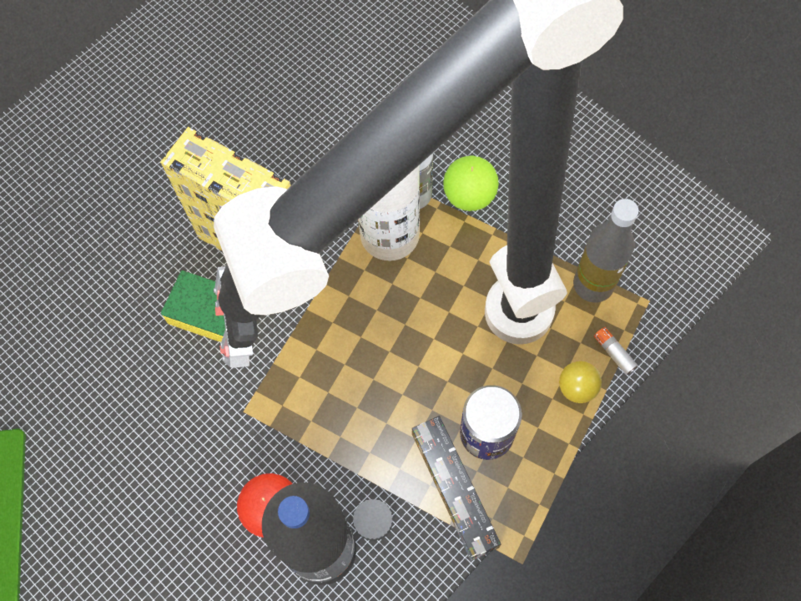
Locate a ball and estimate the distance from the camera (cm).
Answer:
(580, 381), 126.0 cm

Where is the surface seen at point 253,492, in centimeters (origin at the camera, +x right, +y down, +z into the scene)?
(-18.6, 24.2, 120.0)

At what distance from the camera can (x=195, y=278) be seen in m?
1.345

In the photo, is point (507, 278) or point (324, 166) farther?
point (507, 278)

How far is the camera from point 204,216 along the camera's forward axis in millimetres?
1304

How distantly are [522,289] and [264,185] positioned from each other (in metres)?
0.349

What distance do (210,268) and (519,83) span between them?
2.394ft

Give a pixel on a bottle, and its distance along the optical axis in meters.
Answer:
[309,532], 0.980 meters

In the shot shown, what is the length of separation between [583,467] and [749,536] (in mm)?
663

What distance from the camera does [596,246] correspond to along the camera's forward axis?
4.034 feet

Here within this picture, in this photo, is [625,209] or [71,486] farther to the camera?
[71,486]

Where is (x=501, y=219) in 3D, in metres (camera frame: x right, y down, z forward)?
(0.151, -0.121, 1.415)

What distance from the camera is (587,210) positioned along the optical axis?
1417mm

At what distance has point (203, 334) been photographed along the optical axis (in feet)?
4.411

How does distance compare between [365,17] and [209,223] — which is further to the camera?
[365,17]

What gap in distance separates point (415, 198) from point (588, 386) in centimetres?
33.9

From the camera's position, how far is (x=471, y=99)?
0.710m

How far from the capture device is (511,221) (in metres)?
1.046

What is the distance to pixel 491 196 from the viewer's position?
1375 millimetres
